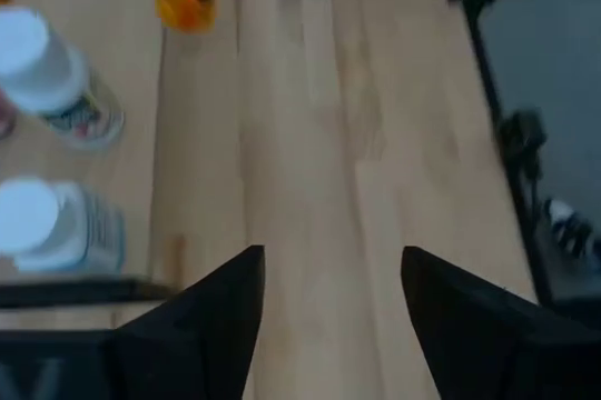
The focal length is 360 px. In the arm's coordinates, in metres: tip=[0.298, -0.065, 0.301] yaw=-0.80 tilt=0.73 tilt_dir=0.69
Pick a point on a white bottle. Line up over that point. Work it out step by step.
White bottle: pixel (48, 226)
Spot straight below the gripper: (297, 323)
Offset right in the image ≈ -0.135 m
Offset up in the image ≈ 0.033 m
Image right, in the arm's axes = (cos(yaw), sin(yaw)) = (cos(-0.80), sin(-0.80)) = (0.697, -0.717)
Image up, in the arm's axes = (-sin(yaw), cos(yaw)) = (0.717, 0.697)
Move = offset right × image right + offset up × image up = -0.135 × (0.697, -0.717) + 0.033 × (0.717, 0.697) = (-0.070, 0.120) m
New position = tip + move = (0.298, -0.065) + (-0.070, 0.120) = (0.228, 0.055) m
Distance to move = √((-0.070)² + 0.120²) = 0.139 m
Lined up before moving (within 0.02 m)? 0.139 ≥ 0.02, so no
